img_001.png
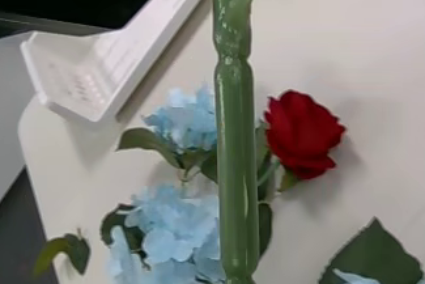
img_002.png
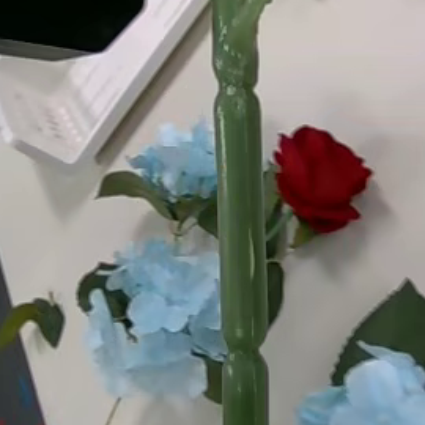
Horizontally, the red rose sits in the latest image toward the right.
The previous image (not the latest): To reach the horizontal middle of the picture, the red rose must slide left.
